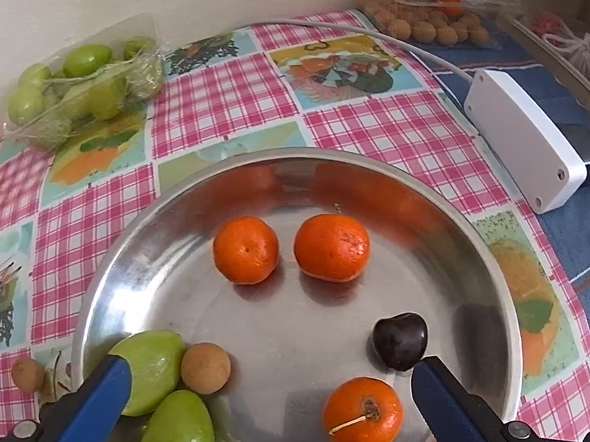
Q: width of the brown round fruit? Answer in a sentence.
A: The estimated width of the brown round fruit is 26 mm.
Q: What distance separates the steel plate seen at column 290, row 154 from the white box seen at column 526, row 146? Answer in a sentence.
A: The actual distance between the steel plate and the white box is close to 172 mm.
